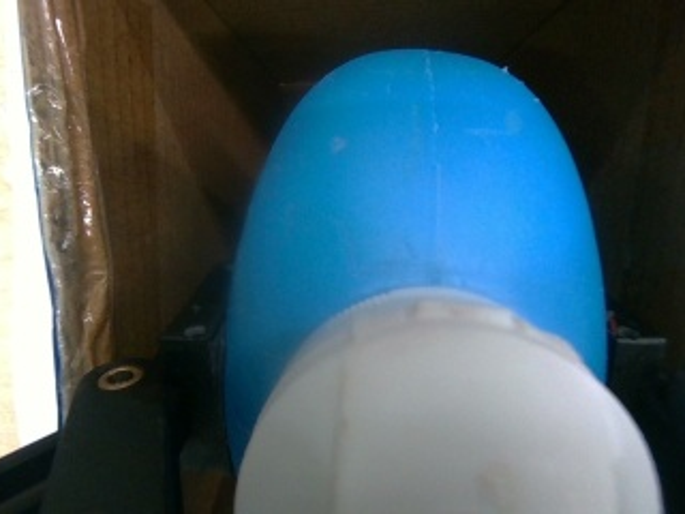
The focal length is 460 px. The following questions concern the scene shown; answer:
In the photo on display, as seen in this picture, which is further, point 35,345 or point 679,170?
point 35,345

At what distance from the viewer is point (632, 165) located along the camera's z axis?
0.096 metres

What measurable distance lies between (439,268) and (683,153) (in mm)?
49

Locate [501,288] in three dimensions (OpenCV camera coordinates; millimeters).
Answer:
(26, 5, 76)

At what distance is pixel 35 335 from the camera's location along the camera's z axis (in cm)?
25.2

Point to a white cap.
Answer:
(446,412)

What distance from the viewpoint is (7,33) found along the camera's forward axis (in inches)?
9.06

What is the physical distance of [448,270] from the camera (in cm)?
7.4

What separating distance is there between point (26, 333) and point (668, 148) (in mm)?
295

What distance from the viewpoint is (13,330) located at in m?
0.254

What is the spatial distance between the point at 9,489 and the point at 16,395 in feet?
0.769

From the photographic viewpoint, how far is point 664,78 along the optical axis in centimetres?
8.5

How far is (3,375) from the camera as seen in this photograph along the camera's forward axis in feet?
0.846

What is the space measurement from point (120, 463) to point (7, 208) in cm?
24.1

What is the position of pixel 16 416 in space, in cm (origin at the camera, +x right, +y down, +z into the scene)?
(-18.6, 9.1, 26.1)

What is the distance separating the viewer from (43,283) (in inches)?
9.73
